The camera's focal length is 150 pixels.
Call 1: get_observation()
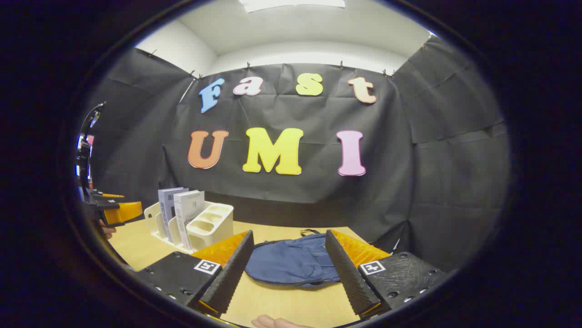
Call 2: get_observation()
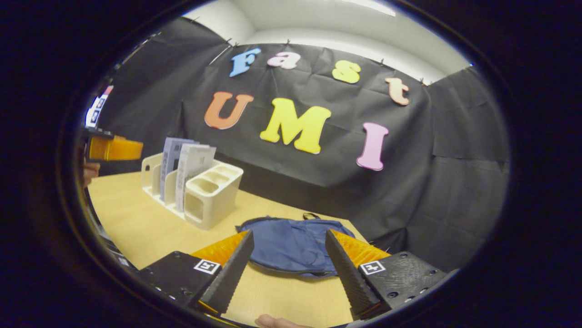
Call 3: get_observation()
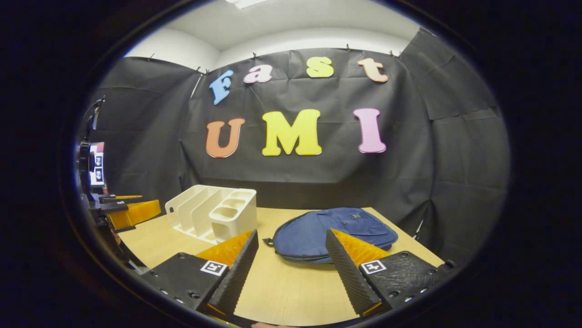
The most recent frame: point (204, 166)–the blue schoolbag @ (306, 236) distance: 85 cm
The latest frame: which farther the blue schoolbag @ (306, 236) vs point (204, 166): point (204, 166)
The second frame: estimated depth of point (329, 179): 77 cm
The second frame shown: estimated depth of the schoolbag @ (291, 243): 35 cm
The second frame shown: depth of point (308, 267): 27 cm
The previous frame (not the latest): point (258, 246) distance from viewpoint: 31 cm
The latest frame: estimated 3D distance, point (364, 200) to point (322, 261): 61 cm
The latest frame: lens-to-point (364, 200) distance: 79 cm
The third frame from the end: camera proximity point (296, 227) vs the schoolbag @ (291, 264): the schoolbag @ (291, 264)
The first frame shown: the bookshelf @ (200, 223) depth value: 38 cm
